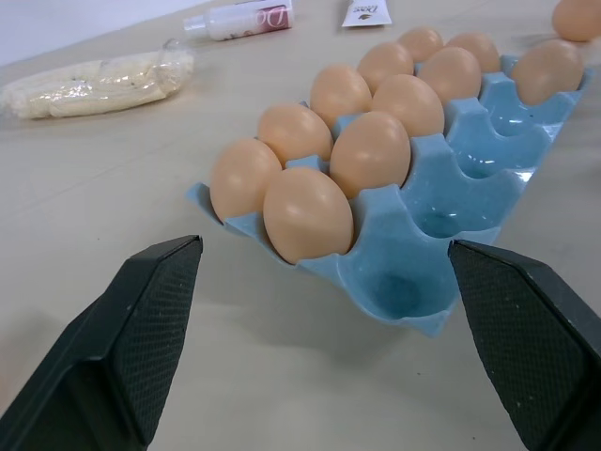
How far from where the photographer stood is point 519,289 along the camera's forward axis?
72 millimetres

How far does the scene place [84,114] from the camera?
36.4 centimetres

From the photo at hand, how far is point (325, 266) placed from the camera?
0.463 feet

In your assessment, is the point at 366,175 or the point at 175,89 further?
the point at 175,89

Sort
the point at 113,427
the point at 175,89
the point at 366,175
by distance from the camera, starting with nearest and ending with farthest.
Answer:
1. the point at 113,427
2. the point at 366,175
3. the point at 175,89

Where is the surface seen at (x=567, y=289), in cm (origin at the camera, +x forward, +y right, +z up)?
(6.8, 4.9, -1.2)

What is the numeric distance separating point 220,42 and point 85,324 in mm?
513

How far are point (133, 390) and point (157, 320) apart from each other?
1.3 centimetres

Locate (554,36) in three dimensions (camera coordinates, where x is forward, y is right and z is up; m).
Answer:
(0.373, 0.260, 0.195)

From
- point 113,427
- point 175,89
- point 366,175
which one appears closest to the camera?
point 113,427

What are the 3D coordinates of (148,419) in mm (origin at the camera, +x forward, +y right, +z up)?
(68, -28, -36)

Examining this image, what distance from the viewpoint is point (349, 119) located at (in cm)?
21.7

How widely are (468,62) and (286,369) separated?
20.7 centimetres

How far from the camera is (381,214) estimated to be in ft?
0.508

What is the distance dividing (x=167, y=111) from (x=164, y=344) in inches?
12.86

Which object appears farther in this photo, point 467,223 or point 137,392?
point 467,223

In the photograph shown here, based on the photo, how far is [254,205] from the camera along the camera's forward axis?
0.566 feet

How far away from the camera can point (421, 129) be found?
195 mm

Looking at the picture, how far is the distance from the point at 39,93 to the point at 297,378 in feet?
1.253

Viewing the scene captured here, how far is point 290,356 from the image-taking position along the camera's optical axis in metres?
0.149

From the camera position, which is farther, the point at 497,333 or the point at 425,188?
the point at 425,188

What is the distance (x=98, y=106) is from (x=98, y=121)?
0.60 inches

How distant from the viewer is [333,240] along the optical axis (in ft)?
0.502
